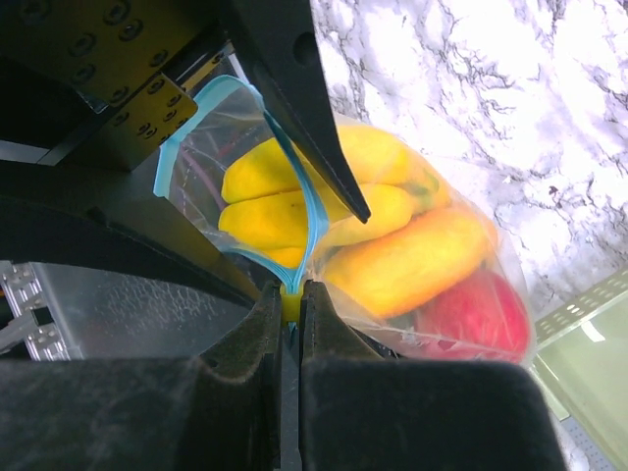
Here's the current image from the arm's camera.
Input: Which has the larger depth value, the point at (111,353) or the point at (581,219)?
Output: point at (111,353)
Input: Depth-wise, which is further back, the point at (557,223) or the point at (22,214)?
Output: point at (557,223)
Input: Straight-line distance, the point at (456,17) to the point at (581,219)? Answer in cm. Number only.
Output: 25.9
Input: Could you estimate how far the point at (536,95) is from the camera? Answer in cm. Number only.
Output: 40.5
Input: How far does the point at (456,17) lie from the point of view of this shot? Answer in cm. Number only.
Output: 42.6
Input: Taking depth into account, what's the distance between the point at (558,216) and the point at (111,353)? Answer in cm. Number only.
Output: 66.3
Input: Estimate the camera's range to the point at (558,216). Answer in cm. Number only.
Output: 40.5
